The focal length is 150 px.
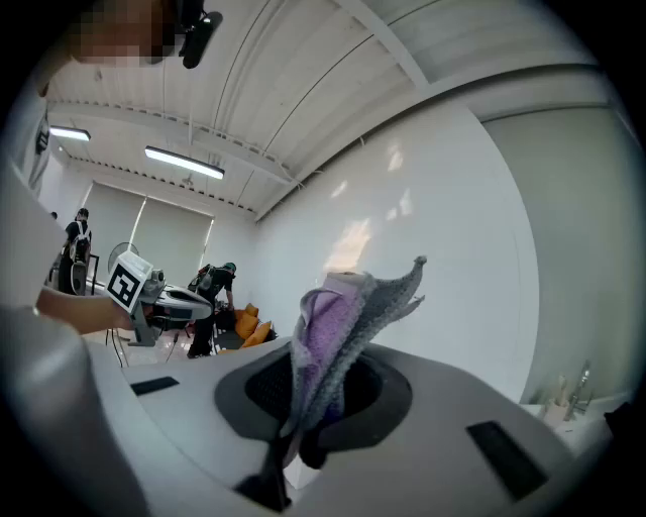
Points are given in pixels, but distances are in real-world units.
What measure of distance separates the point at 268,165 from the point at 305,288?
179.8cm

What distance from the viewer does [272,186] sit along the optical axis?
2.575 meters

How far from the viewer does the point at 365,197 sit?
1186 millimetres

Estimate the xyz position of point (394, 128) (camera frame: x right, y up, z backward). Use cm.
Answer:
(68.1, 120.7, -108.5)

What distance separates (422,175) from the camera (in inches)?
32.53

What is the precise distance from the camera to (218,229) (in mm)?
3127

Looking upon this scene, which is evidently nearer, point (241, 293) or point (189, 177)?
point (189, 177)

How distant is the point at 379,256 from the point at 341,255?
34.4cm

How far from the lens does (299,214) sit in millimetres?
2085

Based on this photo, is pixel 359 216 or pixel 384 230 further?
pixel 359 216

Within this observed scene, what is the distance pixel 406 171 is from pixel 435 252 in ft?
2.121

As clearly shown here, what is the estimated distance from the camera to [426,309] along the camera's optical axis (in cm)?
66.0

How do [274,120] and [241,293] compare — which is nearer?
[274,120]

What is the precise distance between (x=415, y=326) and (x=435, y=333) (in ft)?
0.358

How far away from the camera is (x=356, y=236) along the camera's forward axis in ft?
3.807

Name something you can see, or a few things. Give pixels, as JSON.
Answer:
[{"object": "ribbed industrial ceiling", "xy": [303, 61]}, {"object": "cloth", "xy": [349, 308]}]

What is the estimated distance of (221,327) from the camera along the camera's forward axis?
2074 millimetres

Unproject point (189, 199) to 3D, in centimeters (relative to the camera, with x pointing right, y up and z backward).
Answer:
(-301.3, 134.1, -270.8)
